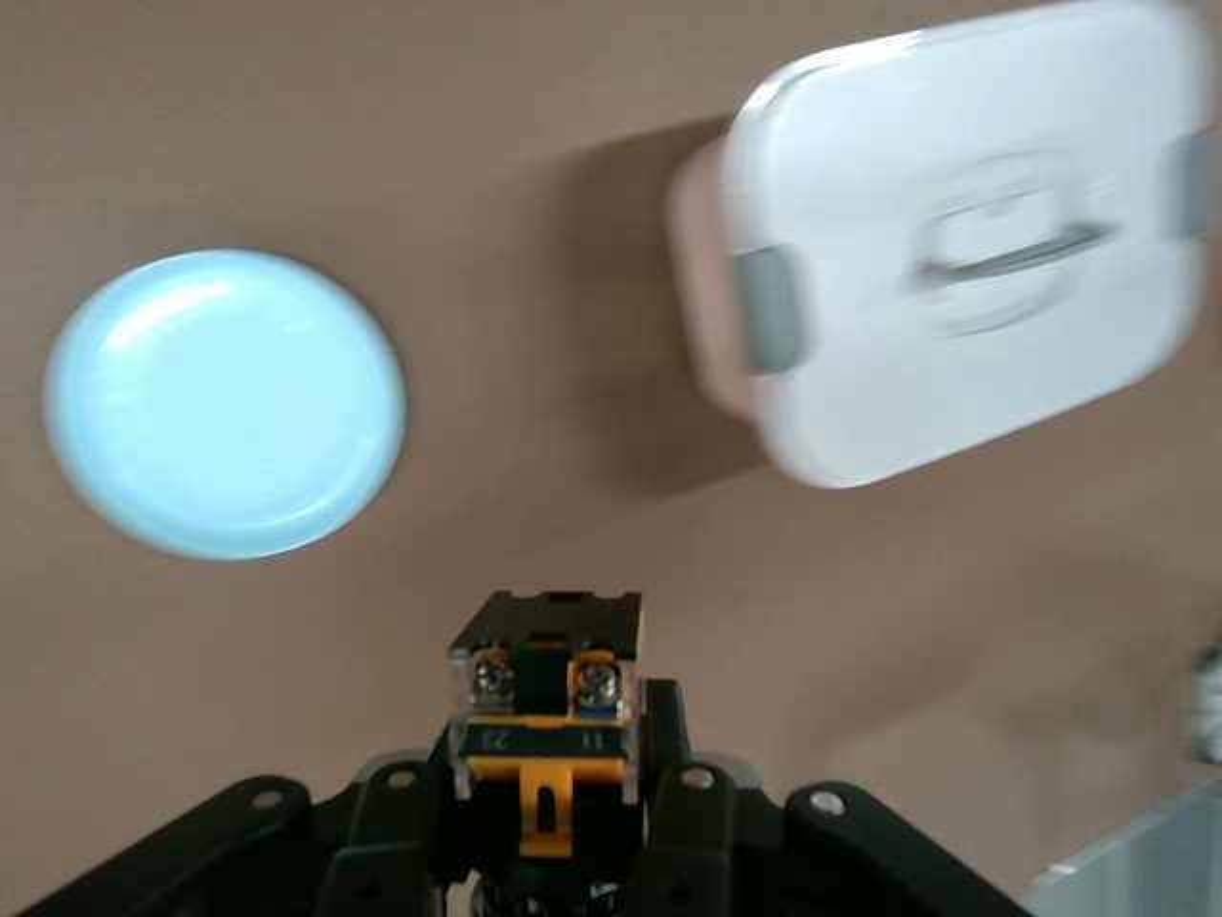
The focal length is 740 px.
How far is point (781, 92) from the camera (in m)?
0.37
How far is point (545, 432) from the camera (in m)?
0.53
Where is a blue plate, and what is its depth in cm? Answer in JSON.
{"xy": [226, 415], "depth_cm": 45.1}
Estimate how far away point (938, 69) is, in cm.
39.2
